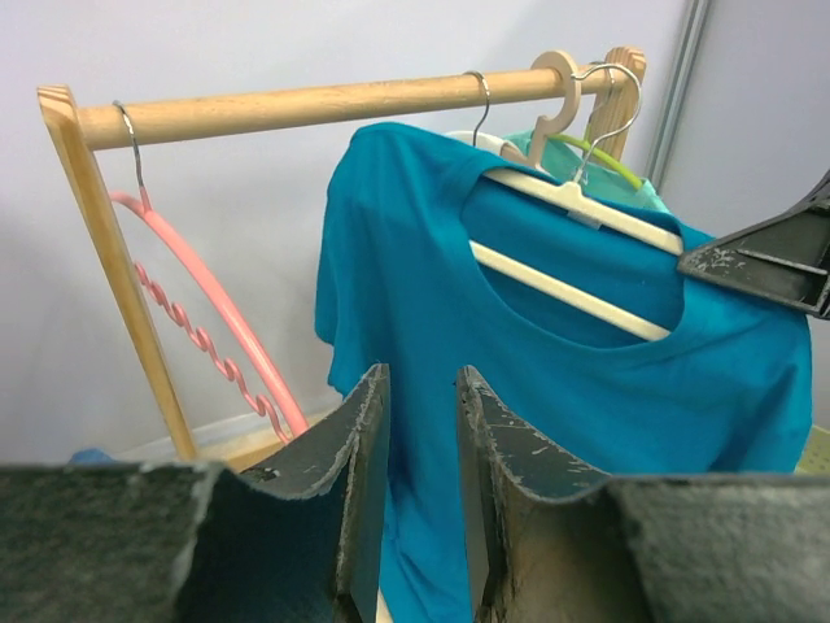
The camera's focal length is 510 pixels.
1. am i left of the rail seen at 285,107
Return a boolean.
false
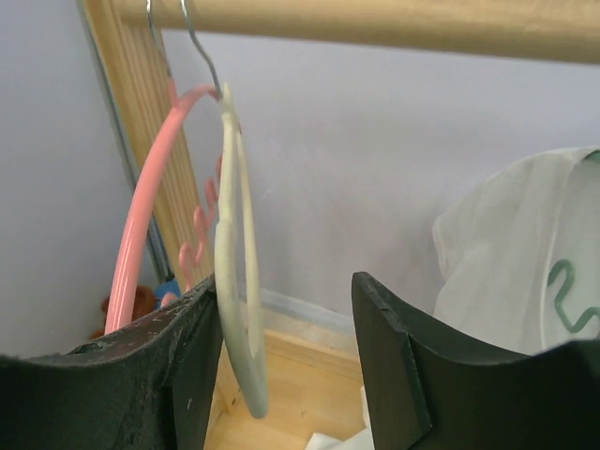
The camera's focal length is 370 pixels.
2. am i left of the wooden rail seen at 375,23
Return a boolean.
true
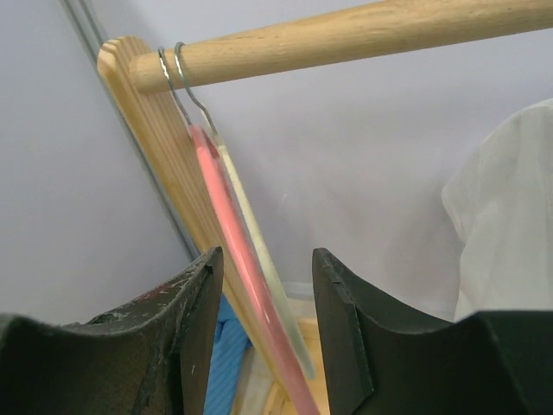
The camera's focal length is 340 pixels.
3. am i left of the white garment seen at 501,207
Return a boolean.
true
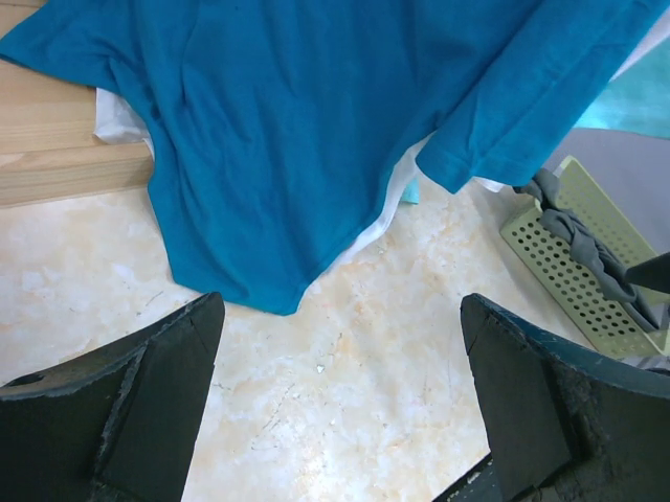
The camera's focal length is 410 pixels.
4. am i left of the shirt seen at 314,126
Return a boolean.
false
